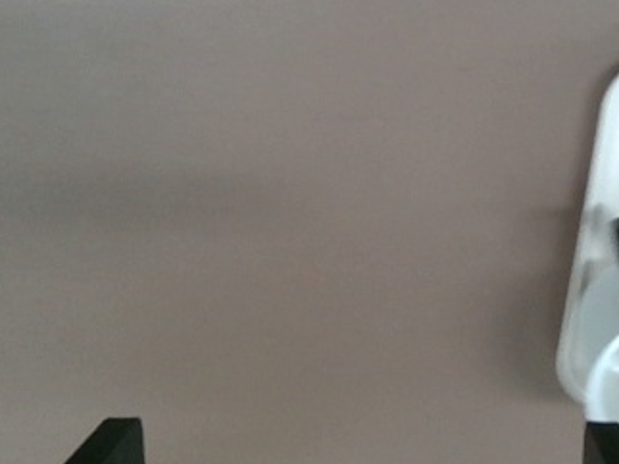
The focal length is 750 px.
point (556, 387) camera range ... 465 mm
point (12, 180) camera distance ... 485 mm
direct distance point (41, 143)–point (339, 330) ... 215 mm
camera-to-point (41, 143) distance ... 472 mm
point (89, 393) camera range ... 531 mm
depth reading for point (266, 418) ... 512 mm
